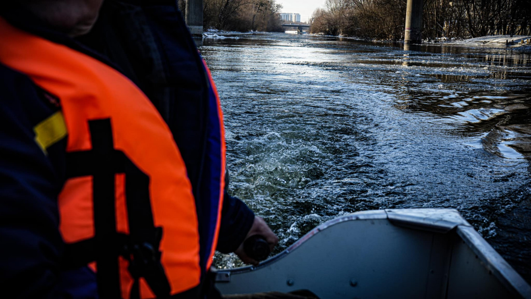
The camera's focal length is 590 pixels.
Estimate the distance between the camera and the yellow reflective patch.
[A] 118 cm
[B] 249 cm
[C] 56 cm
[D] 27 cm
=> [A]
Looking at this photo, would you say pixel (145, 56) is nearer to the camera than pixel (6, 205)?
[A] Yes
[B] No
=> [B]
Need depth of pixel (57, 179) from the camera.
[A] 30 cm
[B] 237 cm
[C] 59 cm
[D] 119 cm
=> [D]
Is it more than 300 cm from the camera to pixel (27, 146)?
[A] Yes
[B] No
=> [B]
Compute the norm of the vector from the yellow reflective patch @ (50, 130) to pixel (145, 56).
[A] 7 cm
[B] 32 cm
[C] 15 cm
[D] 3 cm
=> [B]
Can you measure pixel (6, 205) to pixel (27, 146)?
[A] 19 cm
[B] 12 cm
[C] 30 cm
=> [B]
